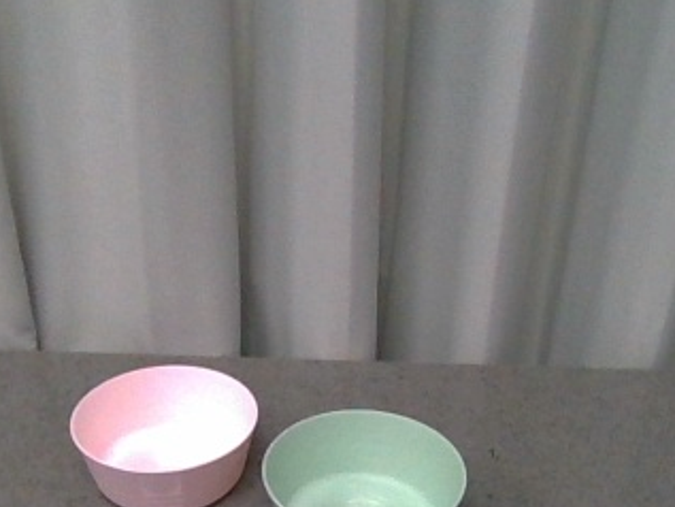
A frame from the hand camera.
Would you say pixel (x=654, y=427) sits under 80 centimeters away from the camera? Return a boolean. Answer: True
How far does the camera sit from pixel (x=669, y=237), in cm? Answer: 68
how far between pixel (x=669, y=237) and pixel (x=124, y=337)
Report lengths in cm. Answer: 44
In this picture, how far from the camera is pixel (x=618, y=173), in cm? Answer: 69
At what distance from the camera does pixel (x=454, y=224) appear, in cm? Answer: 69
